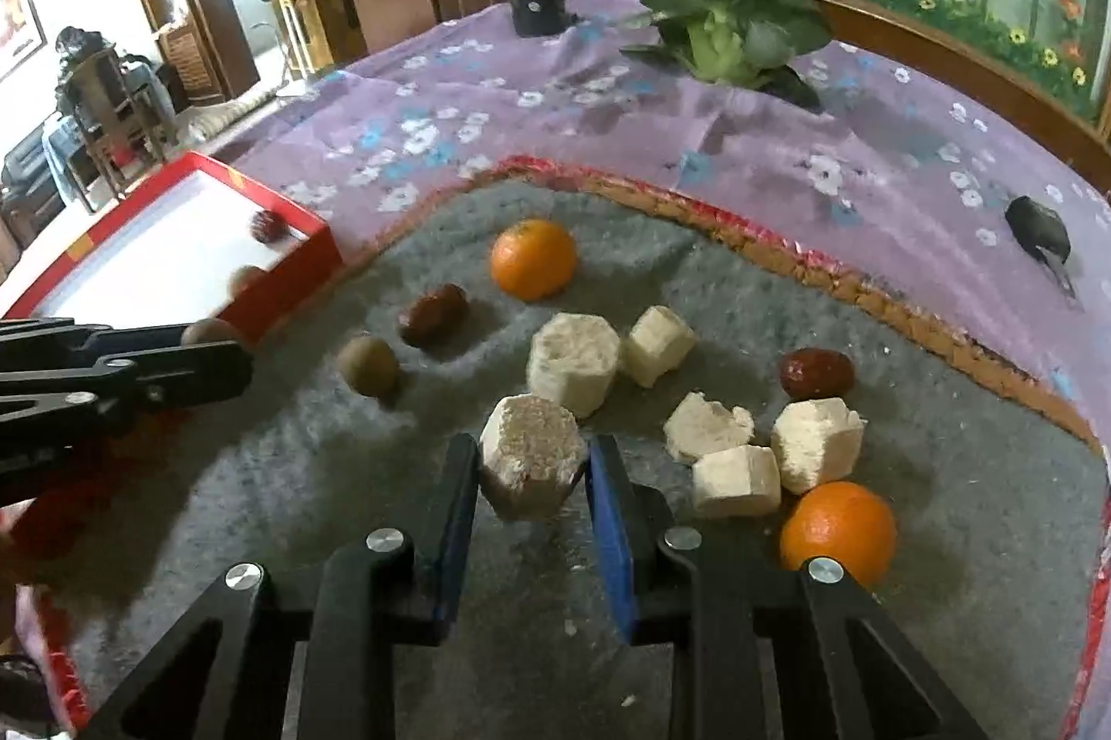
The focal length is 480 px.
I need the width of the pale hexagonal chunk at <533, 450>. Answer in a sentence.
Measured across, the pale hexagonal chunk at <533, 450> comes to 2.5 cm.
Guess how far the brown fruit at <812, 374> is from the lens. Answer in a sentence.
In this image, the depth of the brown fruit at <812, 374> is roughly 13.7 cm.
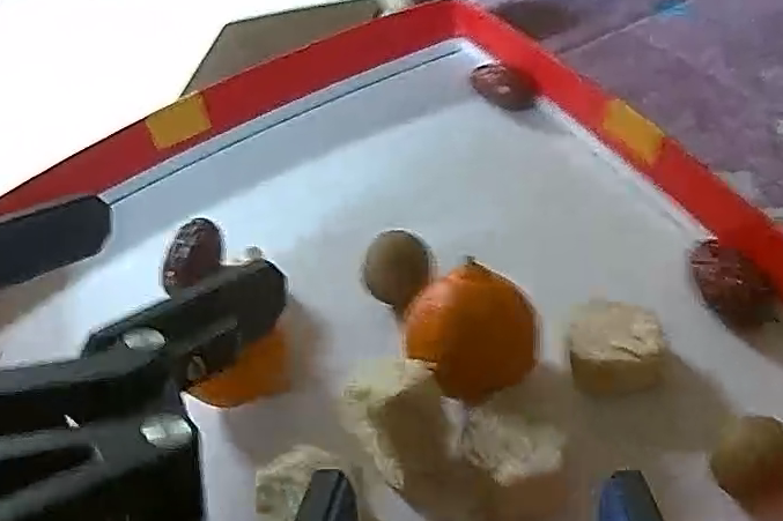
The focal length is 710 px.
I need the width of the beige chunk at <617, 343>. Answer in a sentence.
Measured across, the beige chunk at <617, 343> comes to 2.5 cm.
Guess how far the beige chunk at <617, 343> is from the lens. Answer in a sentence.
In this image, the depth of the beige chunk at <617, 343> is roughly 18.0 cm.
